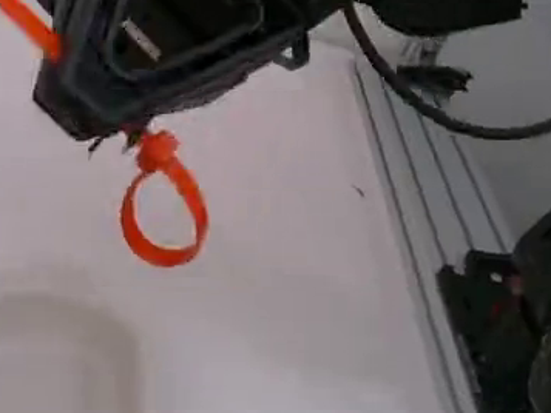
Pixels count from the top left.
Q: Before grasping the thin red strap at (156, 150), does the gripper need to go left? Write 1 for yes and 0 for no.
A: 1
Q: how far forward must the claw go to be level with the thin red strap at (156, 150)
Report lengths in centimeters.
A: Roughly 6.3 centimeters
